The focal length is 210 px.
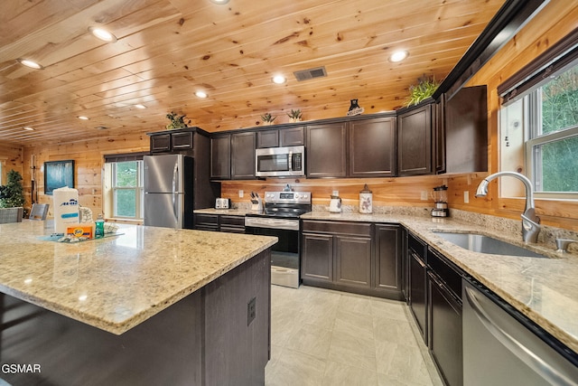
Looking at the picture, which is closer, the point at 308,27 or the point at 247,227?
the point at 308,27

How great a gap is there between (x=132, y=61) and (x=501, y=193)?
3.54 metres

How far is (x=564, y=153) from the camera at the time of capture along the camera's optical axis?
4.52 feet

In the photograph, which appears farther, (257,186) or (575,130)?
(257,186)

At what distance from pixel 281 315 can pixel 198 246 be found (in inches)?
54.3

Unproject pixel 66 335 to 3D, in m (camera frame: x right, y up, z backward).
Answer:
(-0.95, -0.61, -0.92)

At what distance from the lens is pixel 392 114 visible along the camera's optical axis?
2.63 meters

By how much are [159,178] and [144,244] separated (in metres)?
2.41

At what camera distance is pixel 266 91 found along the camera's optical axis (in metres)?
2.82

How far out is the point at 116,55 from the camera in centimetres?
202

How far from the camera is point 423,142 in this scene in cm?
232

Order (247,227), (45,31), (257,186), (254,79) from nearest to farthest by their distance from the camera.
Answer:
(45,31) < (254,79) < (247,227) < (257,186)

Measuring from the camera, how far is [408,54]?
201 centimetres

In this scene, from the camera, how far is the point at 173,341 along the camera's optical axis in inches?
29.9

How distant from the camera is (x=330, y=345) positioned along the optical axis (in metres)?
1.74

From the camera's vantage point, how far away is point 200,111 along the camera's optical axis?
355cm

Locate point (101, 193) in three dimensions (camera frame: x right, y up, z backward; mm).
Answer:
(-4271, -21, -4895)

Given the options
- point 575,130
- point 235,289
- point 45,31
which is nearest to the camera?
point 235,289

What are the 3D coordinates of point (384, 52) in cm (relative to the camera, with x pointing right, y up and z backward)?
(88, 129, -198)

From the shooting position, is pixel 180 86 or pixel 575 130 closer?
pixel 575 130

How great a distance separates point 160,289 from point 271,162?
8.56 feet

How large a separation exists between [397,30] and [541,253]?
5.81ft

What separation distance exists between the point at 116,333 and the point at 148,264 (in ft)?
1.55
